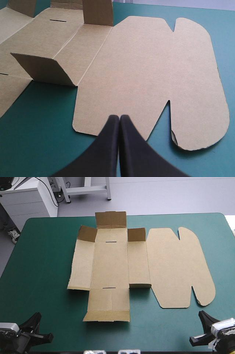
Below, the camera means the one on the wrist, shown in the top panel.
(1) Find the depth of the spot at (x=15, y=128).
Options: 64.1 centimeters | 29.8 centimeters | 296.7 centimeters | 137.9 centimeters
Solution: 29.8 centimeters
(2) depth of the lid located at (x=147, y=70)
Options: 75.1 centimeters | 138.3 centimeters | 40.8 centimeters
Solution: 40.8 centimeters
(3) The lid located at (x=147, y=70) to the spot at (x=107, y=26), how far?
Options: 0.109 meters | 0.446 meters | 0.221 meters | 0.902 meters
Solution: 0.221 meters
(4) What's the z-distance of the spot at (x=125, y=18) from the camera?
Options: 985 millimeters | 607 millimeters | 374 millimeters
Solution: 607 millimeters
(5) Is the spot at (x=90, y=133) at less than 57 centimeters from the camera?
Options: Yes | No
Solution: Yes
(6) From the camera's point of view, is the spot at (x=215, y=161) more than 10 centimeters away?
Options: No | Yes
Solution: Yes
